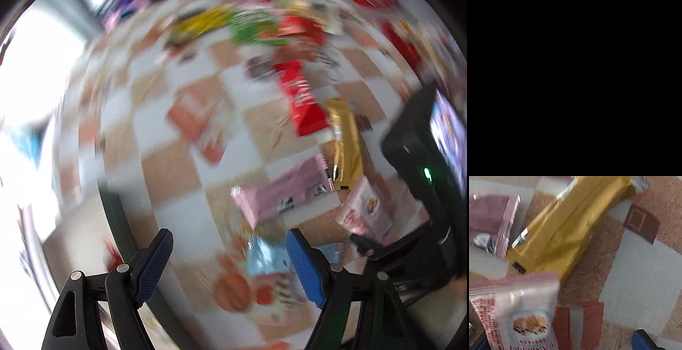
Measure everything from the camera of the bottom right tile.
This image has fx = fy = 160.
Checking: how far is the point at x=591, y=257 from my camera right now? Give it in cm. 10.9 centimetres
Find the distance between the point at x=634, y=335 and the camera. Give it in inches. 4.1 inches
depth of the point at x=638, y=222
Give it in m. 0.110 metres
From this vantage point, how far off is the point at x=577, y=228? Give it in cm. 9.3 centimetres
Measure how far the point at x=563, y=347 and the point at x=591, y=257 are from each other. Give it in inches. 2.8 inches
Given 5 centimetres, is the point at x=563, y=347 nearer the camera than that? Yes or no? no
